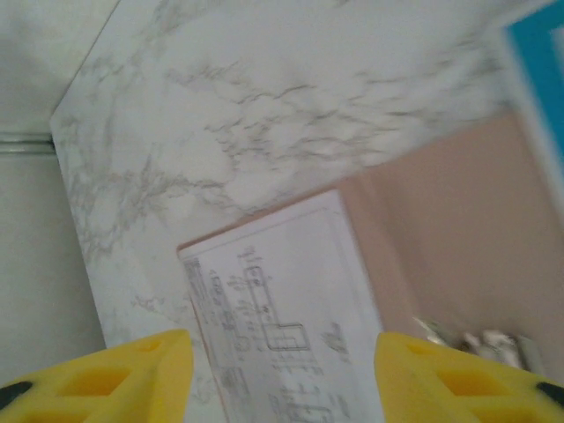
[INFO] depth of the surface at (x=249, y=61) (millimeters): 263
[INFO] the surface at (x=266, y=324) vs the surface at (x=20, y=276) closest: surface at (x=266, y=324)
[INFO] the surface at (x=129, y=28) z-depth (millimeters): 367
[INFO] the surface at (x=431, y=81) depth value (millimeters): 182
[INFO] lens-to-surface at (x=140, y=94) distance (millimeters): 374
